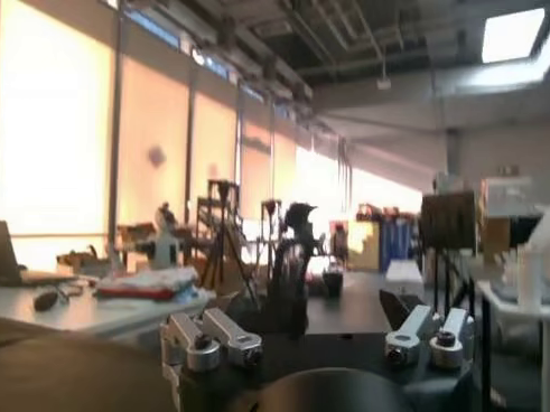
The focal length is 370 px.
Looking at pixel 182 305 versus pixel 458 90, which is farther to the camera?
pixel 458 90

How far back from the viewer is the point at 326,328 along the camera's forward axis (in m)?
3.556

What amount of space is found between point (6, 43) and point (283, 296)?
3592mm

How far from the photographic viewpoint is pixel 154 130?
16.691 ft

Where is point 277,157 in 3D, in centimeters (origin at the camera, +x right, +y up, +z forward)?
(5.7, 99.1, 759.5)

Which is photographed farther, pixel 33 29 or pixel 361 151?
pixel 361 151

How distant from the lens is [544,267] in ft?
6.384

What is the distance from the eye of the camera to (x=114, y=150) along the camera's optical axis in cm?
452.4

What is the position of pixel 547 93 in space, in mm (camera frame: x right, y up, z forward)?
(4306, 1778, 5595)

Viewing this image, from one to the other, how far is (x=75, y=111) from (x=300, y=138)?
15.610 ft

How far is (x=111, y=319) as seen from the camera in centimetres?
99.4

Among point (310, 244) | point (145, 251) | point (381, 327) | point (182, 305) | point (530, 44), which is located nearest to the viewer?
point (182, 305)

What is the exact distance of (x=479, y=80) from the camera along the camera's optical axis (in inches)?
224.40

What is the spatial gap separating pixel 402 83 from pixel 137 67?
172.74 inches

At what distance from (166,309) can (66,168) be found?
3.486 meters

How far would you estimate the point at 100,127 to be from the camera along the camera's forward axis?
4382 millimetres

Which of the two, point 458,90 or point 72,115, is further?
point 458,90

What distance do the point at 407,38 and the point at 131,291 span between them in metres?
5.508

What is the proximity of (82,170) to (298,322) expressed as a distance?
3.246 meters

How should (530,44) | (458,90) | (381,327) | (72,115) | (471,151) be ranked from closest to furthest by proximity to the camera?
(381,327) < (72,115) < (530,44) < (458,90) < (471,151)

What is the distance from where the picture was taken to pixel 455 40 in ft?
17.312

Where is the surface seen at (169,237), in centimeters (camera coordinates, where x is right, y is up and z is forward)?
(-87.5, -26.9, 313.1)

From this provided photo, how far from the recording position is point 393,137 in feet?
24.168
